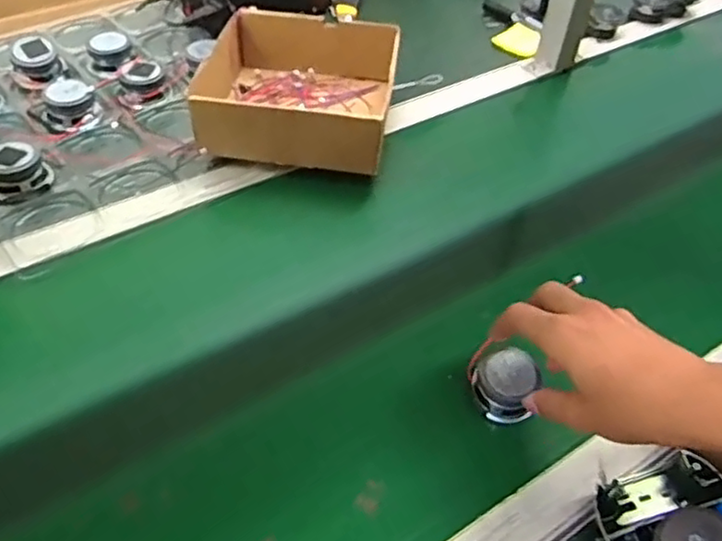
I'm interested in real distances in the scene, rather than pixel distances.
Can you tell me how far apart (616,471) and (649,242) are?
363mm

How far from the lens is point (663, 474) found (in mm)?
461

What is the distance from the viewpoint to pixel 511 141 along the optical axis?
88.8 centimetres

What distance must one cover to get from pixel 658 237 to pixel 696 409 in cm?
44.1

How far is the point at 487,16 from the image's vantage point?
955 mm

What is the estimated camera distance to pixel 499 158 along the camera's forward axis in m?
0.880

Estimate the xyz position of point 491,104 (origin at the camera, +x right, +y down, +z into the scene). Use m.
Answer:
(0.176, -0.223, 0.868)

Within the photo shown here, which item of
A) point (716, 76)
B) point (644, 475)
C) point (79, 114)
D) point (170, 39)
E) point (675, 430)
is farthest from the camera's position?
point (716, 76)

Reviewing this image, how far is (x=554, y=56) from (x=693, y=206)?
0.272m

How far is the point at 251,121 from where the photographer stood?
645mm

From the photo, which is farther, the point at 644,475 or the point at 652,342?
the point at 644,475

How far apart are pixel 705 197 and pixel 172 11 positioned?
0.726m

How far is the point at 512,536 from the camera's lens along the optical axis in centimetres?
44.6

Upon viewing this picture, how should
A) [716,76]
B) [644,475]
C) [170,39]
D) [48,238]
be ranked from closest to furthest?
[644,475], [48,238], [170,39], [716,76]

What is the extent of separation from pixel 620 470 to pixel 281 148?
430mm

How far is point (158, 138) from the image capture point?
72.1 cm

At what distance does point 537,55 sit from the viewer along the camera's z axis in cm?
85.8

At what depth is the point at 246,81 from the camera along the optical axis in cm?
78.5

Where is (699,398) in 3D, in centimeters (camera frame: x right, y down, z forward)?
(18.3, 6.9, 34.9)

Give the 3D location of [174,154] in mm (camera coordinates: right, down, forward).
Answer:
(-202, -125, 697)

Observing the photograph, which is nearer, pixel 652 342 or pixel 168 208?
pixel 652 342

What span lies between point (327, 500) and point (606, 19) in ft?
2.548

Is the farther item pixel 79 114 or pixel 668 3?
pixel 668 3
